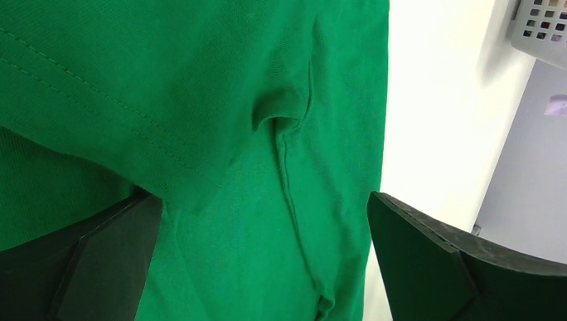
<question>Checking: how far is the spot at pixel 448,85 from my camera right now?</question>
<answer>About 33.9 cm.</answer>
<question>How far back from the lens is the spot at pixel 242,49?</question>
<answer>It's about 13.8 cm away.</answer>
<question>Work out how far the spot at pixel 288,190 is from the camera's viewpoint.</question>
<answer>About 20.4 cm from the camera.</answer>
